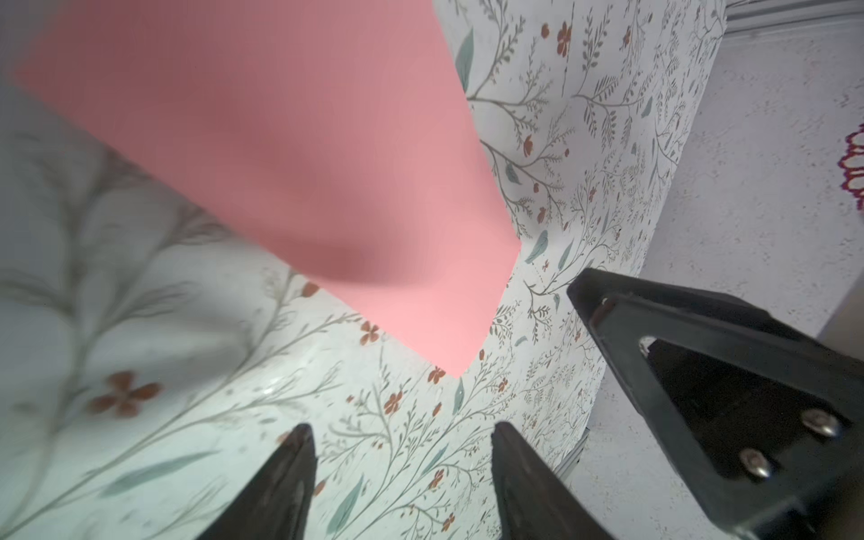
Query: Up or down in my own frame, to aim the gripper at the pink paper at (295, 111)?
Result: Up.
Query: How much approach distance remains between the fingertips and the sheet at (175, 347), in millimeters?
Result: 9 millimeters.
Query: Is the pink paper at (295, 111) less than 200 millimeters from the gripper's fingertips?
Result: Yes.
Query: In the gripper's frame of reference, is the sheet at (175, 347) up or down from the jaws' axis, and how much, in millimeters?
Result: Up: 28 millimeters.
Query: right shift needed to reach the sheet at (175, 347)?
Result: No.
